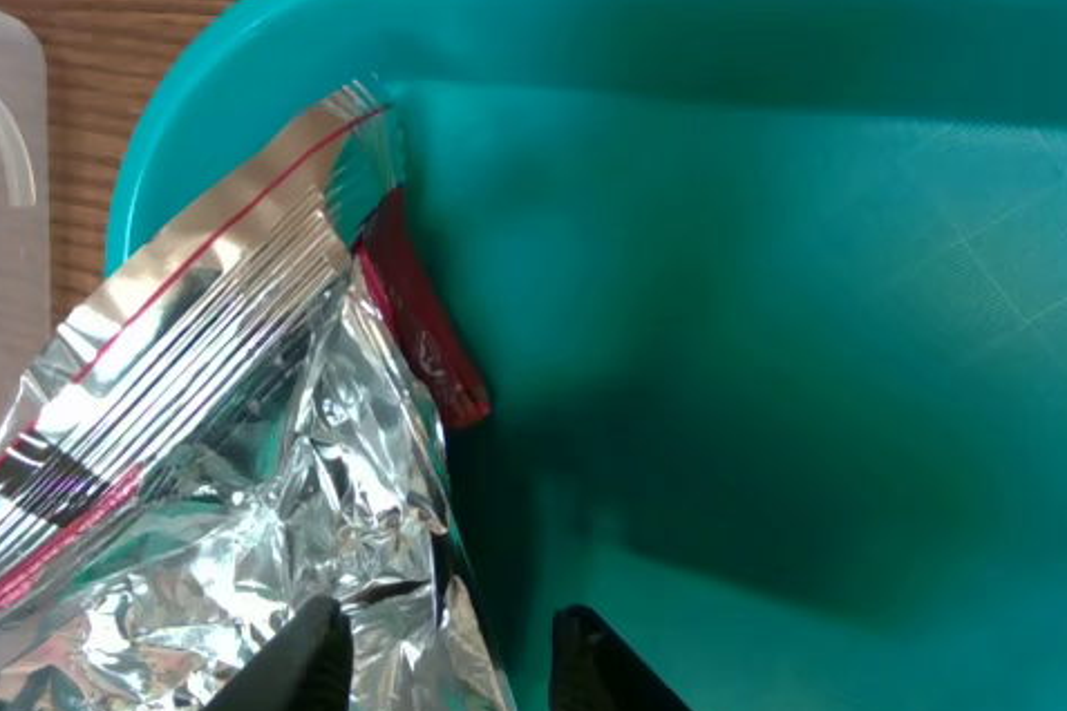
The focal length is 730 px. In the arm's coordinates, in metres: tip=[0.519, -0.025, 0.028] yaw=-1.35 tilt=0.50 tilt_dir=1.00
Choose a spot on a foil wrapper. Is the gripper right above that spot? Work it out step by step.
Foil wrapper: at (197, 484)
Going straight down, the gripper lands at: (466, 612)
Gap right in the image ≈ -0.036 m
Gap up in the image ≈ 0.017 m
Image right, in the arm's axes = (cos(yaw), sin(yaw)) = (cos(-1.35), sin(-1.35)) = (0.219, -0.976)
Image up, in the arm's axes = (-sin(yaw), cos(yaw)) = (0.976, 0.219)
Move = gap right × image right + gap up × image up = -0.036 × (0.219, -0.976) + 0.017 × (0.976, 0.219) = (0.009, 0.039) m
Goal = tip + move = (0.519, -0.025) + (0.009, 0.039) = (0.528, 0.014) m
Distance to move = √(0.009² + 0.039²) = 0.040 m
Lined up (within 0.02 m)? 0.040 ≥ 0.02, so no
